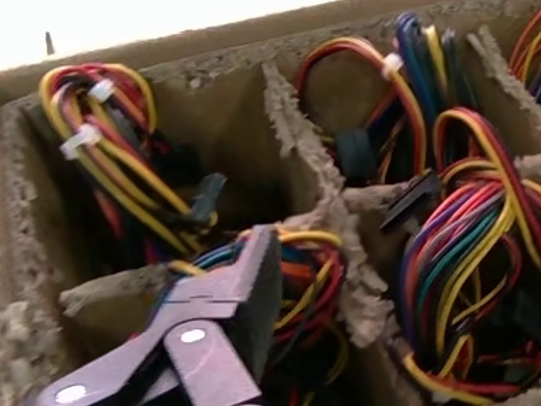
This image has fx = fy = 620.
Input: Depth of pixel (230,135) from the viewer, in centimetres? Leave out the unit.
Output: 26.9
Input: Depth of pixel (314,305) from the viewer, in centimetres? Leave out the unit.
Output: 19.5
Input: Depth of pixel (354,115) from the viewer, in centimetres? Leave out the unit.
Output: 28.7
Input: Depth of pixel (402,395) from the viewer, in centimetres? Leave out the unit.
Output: 17.2
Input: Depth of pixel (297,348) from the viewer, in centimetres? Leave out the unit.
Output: 21.3
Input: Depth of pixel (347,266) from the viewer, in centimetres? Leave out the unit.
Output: 19.3
